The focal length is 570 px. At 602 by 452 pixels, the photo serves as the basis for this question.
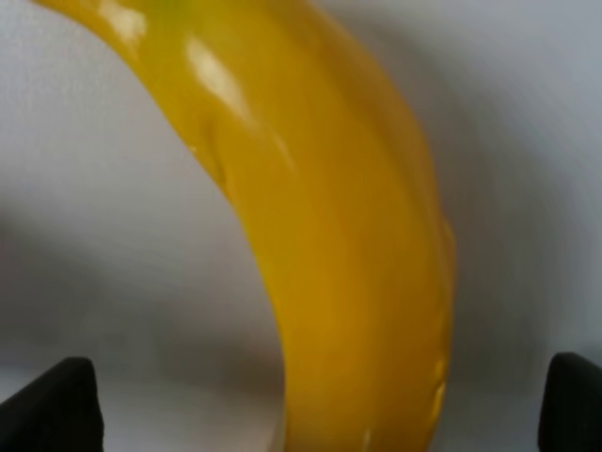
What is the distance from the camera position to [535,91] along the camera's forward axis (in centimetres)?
12.8

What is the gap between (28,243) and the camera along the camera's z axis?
155mm

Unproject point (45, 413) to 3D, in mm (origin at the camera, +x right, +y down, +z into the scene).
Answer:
(-44, 32, 100)

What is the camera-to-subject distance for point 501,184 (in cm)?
13.7

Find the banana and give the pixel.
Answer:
[329, 236]

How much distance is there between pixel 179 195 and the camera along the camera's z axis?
0.478 ft

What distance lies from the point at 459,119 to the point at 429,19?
0.076 feet

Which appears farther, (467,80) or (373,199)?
(467,80)

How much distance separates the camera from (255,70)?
0.317 ft

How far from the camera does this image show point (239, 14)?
9.7 cm

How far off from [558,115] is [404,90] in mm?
35

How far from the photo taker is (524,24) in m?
0.124

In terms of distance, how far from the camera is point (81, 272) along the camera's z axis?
0.516ft

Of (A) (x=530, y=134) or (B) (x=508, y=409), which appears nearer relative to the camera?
(A) (x=530, y=134)

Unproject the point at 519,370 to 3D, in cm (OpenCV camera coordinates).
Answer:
(5.8, 3.9, 15.6)

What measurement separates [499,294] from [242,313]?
0.068 m
